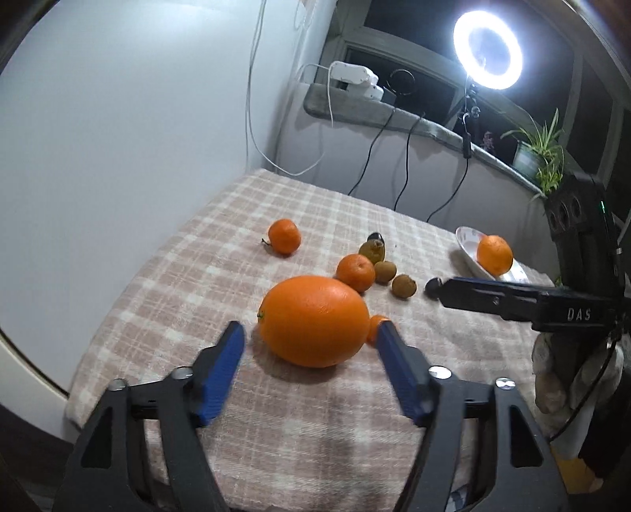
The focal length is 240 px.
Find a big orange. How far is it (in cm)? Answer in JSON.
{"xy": [314, 321], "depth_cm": 13.5}
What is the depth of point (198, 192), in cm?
27.1
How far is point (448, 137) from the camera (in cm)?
46.6
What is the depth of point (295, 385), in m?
0.15
